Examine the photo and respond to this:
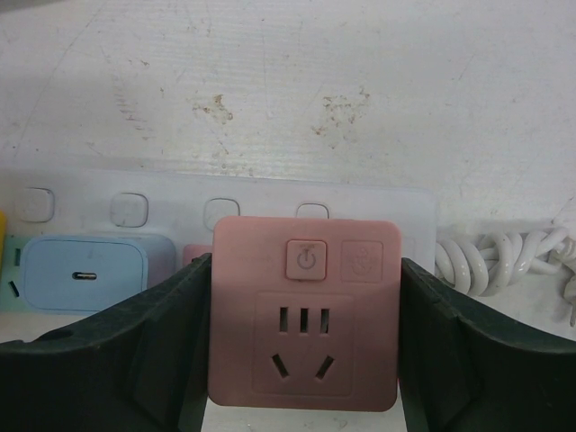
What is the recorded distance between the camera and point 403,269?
0.123 meters

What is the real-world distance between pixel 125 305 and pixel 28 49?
18.8cm

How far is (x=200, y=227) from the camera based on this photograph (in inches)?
7.19

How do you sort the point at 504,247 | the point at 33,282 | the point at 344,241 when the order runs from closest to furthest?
the point at 344,241, the point at 33,282, the point at 504,247

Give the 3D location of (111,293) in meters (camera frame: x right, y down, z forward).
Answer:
(-0.061, 0.027, 0.140)

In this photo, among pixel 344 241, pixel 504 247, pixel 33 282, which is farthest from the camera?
pixel 504 247

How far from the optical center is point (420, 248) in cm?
17.8

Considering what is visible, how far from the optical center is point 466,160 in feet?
0.709

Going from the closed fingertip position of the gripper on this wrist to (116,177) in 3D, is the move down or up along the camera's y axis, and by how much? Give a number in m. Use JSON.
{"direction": "up", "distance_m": 0.035}

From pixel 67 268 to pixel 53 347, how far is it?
86 millimetres

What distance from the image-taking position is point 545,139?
0.713 ft

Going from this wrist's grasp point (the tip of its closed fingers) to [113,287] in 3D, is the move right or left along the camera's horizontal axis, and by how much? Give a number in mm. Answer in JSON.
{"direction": "left", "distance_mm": 67}

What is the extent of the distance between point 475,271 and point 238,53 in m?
0.174

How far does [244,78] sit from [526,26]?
16.8 centimetres

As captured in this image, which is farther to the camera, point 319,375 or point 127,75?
point 127,75

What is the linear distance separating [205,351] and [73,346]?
2.55 inches

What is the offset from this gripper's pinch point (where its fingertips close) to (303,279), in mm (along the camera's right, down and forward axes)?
(-2, 1, -32)

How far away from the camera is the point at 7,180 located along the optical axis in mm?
182

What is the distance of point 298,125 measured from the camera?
0.215m

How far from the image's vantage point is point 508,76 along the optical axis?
0.714ft

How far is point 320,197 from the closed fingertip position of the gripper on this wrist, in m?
0.045

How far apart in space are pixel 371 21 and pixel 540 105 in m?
0.110

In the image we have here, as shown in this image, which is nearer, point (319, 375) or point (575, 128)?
point (319, 375)

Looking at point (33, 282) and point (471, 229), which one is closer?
point (33, 282)

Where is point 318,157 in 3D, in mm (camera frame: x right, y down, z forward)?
(17, -32, 215)

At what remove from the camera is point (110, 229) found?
0.595ft

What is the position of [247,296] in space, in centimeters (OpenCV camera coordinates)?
(-1.2, 2.4, 11.9)
